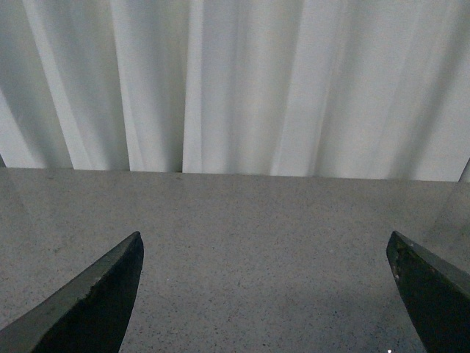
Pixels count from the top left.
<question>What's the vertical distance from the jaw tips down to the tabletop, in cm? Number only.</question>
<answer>26.4</answer>
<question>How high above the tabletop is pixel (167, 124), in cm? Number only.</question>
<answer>11.9</answer>
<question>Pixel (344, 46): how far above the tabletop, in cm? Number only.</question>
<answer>27.6</answer>
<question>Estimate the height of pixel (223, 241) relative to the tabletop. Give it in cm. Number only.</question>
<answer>0.0</answer>
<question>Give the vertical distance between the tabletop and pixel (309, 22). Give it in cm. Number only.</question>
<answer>31.3</answer>
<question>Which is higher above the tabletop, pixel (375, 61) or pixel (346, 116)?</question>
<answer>pixel (375, 61)</answer>
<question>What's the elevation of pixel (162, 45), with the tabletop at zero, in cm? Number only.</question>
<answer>27.1</answer>
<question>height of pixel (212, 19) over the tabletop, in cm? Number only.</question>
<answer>31.5</answer>
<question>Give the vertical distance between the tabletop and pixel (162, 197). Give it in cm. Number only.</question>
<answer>0.0</answer>
